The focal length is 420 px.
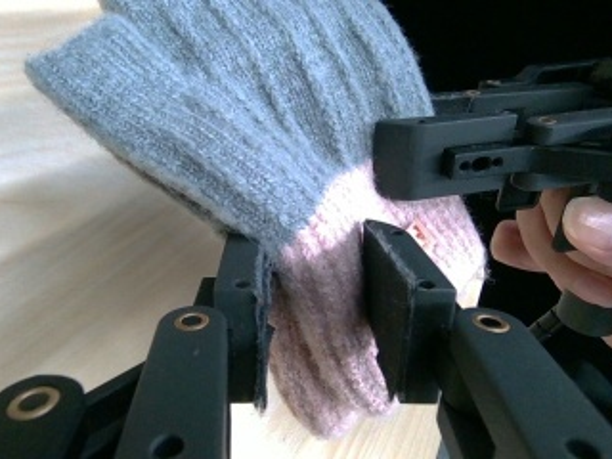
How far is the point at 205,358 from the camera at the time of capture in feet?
0.189

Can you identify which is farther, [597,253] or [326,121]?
[597,253]

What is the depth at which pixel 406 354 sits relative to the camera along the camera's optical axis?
0.076 meters

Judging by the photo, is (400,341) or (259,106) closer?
(400,341)

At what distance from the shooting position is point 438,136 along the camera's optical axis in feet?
0.320

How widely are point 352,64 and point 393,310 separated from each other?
7.9cm

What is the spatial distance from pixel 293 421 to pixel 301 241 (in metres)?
0.121

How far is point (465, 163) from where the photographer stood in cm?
10.4

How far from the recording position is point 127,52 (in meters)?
0.104

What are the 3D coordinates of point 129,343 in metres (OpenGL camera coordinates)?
(-0.069, -0.044, -0.155)

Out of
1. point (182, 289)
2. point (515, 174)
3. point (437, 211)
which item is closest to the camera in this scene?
point (515, 174)

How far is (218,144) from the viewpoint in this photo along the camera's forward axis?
108mm

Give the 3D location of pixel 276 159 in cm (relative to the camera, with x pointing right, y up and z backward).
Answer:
(-0.8, 1.9, -11.4)

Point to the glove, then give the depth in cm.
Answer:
(257, 123), 11.5 cm

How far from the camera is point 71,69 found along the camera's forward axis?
0.099 m

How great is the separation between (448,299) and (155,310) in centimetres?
13.2

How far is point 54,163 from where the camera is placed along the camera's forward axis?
0.531ft

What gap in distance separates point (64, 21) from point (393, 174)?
179 millimetres
